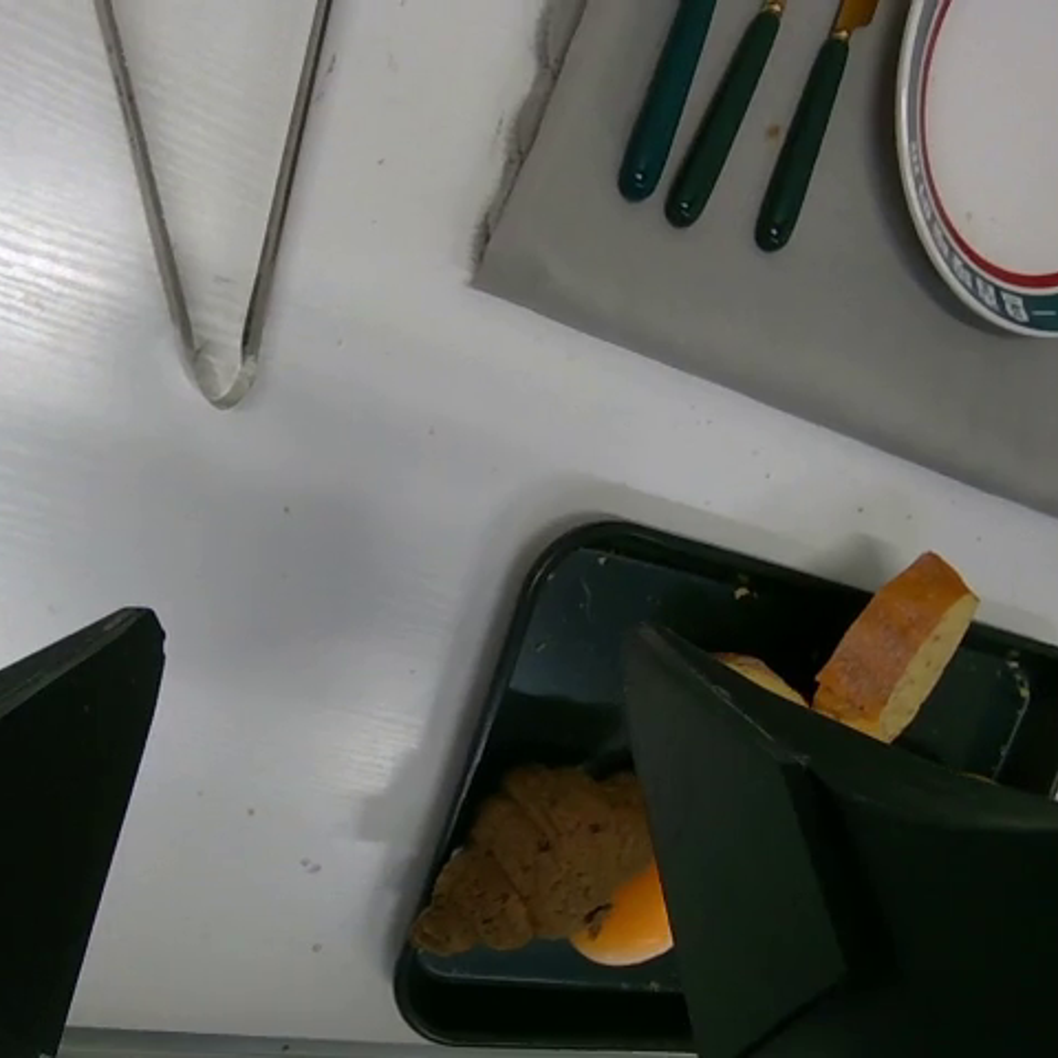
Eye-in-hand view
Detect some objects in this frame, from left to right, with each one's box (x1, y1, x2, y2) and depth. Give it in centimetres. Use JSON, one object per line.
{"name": "metal tongs", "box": [95, 0, 333, 410], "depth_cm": 30.0}
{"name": "brown croissant", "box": [412, 767, 652, 954], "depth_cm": 32.1}
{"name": "green handled cutlery", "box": [617, 0, 716, 203], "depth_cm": 31.3}
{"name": "green handled cutlery", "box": [666, 0, 785, 227], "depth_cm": 32.3}
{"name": "green handled cutlery", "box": [756, 0, 877, 251], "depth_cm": 33.5}
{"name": "bread slice", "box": [813, 553, 979, 743], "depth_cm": 34.1}

